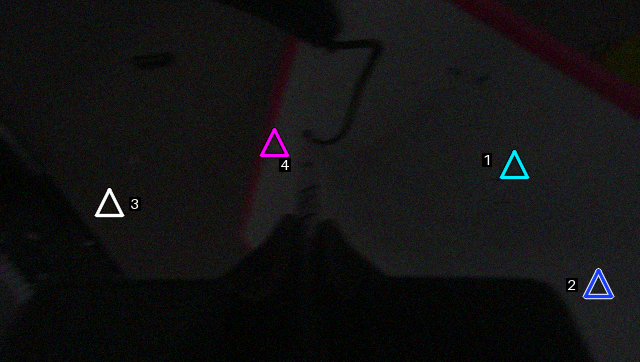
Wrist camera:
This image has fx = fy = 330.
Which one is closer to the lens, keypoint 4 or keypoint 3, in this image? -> Keypoint 4.
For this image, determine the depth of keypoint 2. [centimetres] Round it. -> Approx. 15 centimetres.
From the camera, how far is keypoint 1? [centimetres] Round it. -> Approx. 13 centimetres.
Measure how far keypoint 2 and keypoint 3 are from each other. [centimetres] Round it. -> Approx. 45 centimetres.
